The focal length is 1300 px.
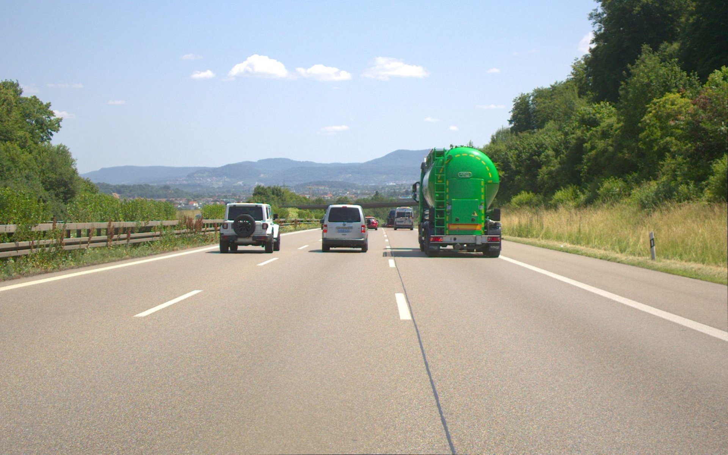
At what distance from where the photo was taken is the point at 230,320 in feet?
56.5

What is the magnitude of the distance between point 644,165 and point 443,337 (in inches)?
2569

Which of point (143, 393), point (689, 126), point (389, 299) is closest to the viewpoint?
point (143, 393)

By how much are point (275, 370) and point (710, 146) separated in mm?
49893

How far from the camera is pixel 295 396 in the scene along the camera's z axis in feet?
33.7

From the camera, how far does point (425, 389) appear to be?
10.8 metres

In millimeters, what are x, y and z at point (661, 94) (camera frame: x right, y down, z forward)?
(18352, -7818, 79428)

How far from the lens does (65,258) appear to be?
31.8 meters

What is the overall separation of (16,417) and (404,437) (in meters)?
2.79

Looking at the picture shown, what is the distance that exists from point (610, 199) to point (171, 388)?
68558 mm

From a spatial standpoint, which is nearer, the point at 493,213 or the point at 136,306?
the point at 136,306

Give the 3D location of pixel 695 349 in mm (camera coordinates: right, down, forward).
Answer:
(3633, 1367, 14126)

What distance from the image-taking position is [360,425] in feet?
29.2

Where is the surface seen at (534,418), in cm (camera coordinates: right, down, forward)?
(125, 141, 940)

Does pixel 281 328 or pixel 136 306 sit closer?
pixel 281 328

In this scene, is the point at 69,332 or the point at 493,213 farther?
the point at 493,213

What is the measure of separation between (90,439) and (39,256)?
22.9 m

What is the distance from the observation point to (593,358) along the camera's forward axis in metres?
13.2

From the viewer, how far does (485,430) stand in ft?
29.0

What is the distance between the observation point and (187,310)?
61.6 ft

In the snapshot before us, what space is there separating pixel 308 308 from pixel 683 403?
9606 mm

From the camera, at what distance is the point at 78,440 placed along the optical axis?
8247 mm

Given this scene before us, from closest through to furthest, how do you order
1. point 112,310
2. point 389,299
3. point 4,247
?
point 112,310 → point 389,299 → point 4,247
